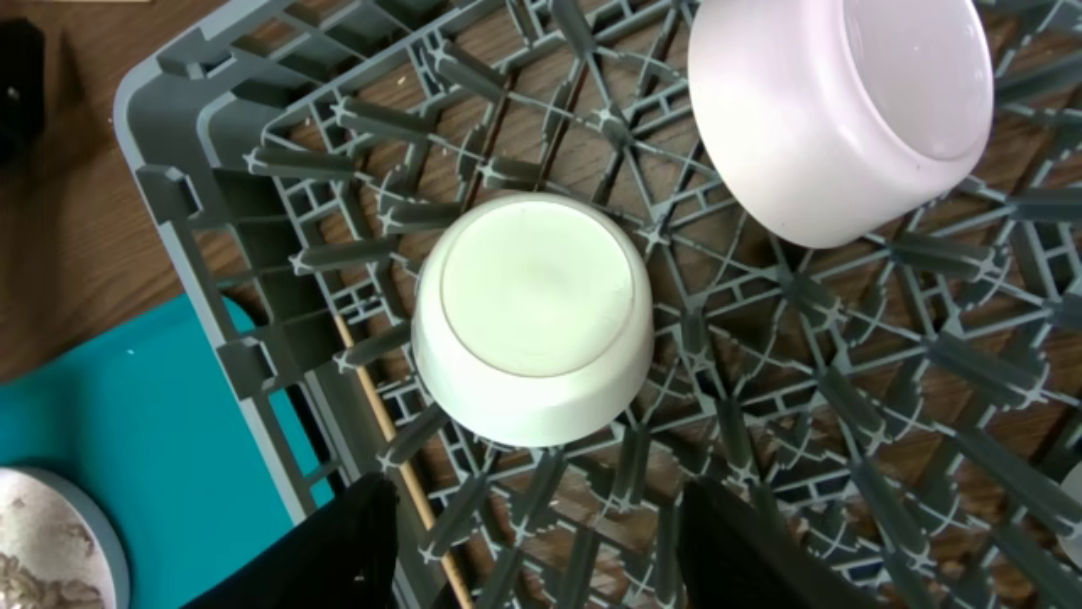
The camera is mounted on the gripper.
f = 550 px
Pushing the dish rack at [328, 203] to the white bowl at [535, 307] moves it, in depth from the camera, closer
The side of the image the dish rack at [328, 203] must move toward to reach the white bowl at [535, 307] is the right.
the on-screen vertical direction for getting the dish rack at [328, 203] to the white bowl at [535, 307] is down
